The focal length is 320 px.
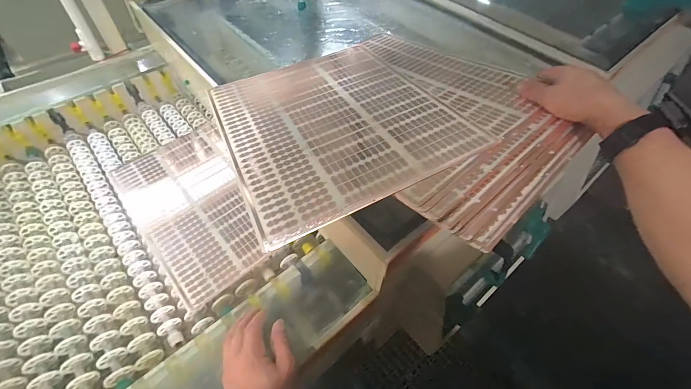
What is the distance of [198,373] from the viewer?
0.457 metres

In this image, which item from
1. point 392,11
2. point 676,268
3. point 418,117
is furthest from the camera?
point 392,11

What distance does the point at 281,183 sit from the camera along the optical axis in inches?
16.94

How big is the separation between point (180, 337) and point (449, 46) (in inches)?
34.90

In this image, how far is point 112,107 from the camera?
32.31 inches

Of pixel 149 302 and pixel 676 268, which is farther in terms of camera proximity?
pixel 149 302

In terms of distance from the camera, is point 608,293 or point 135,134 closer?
point 608,293

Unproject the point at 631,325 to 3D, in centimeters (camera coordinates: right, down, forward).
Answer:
(58.8, 27.0, 65.6)

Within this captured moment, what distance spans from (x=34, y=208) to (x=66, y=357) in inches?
13.40

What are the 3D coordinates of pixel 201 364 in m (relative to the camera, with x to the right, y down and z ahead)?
(-0.207, 0.246, 0.460)

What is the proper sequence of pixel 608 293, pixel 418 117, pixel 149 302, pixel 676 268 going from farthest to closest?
pixel 608 293
pixel 149 302
pixel 418 117
pixel 676 268

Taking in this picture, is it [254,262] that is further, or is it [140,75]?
[140,75]

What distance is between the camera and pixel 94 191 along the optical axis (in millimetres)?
690

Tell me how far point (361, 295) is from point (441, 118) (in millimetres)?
306

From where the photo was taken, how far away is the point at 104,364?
507 mm

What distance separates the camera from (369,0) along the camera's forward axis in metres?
0.918

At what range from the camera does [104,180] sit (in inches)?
27.88

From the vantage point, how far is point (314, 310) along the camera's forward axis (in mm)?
547

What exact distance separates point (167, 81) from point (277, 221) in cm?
70.8

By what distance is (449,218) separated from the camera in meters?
0.369

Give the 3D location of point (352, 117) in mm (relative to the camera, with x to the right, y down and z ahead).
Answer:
(11, -125, 514)

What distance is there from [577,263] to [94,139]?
3.810 ft

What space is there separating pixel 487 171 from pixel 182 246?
0.547 m
